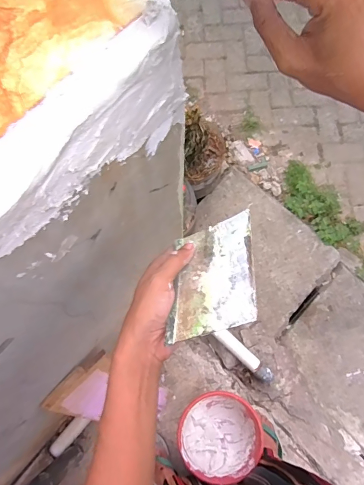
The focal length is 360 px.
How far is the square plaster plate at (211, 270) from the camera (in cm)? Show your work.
Edges: (247, 209), (167, 344)
Physical size ~ 14.0 cm
Size in pixels = sqrt((247 - 167)**2 + (344 - 209)**2) = 157 px
Distance from the camera = focal length * physical size / size in pixels = 360 * 14.0 / 157 = 32.1 cm
